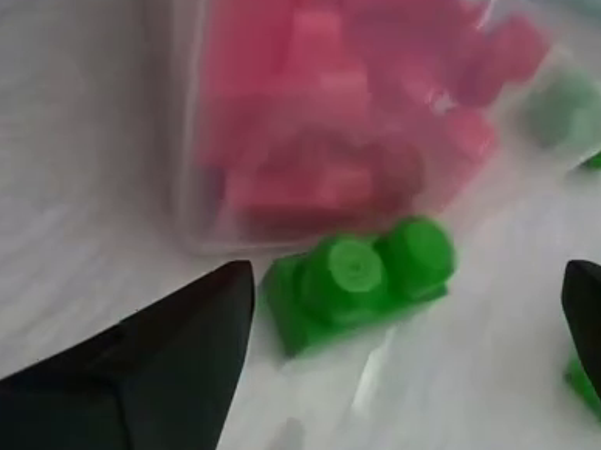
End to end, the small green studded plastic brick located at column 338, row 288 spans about 6.7 centimeters.
